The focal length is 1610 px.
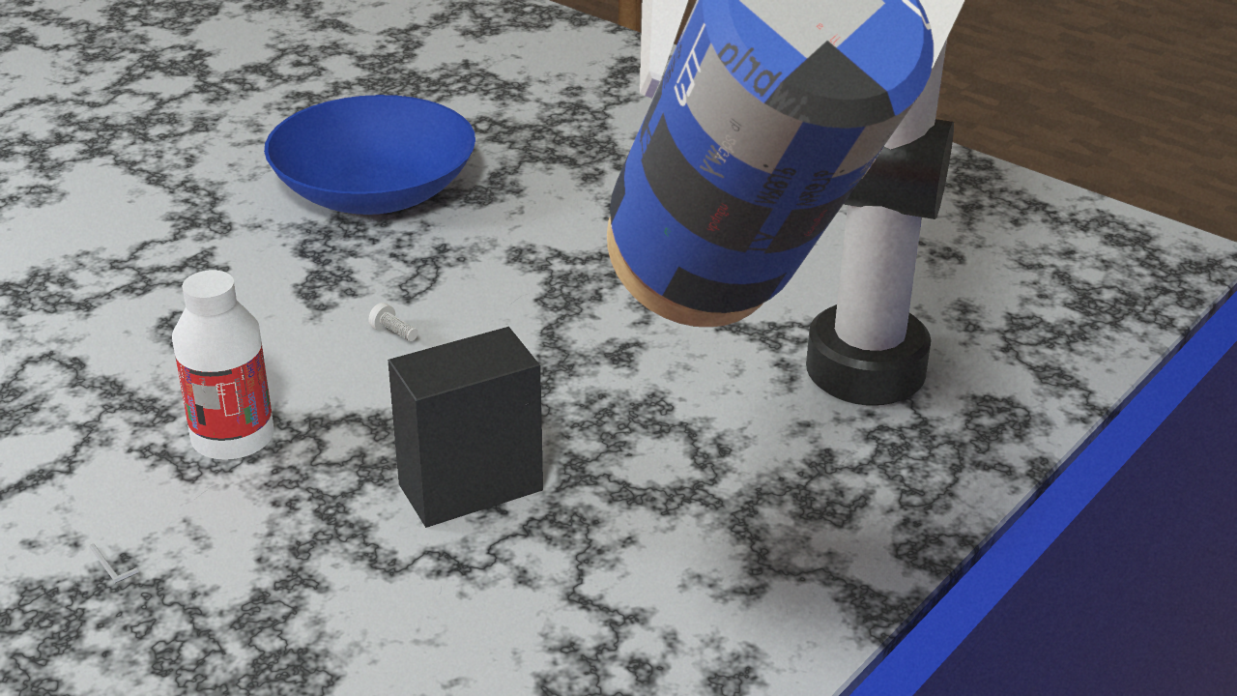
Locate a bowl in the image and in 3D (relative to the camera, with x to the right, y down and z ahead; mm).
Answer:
(370,152), at (-202, -160, 1316)

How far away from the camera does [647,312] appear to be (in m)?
1.141

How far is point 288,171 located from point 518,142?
0.650 ft

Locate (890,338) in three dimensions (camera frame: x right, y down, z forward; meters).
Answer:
(0.176, -0.006, 1.043)

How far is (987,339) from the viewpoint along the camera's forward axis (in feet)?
3.668

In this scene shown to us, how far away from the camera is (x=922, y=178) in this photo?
95.9 cm

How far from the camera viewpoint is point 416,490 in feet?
3.114

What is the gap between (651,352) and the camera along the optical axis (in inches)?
43.37

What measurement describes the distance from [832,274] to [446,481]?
0.379 meters

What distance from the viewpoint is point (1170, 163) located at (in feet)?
8.600

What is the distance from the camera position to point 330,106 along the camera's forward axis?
1312 millimetres

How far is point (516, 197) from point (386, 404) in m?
0.280

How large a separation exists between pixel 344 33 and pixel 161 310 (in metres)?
0.475

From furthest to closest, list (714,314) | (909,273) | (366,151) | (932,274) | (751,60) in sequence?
(366,151) > (932,274) > (909,273) > (714,314) > (751,60)

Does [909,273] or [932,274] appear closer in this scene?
[909,273]

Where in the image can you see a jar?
(759,146)

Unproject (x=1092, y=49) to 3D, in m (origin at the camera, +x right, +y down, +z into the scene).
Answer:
(0.875, -0.551, 2.978)

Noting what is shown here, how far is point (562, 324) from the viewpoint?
1128 mm

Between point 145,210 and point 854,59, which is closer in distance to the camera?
point 854,59
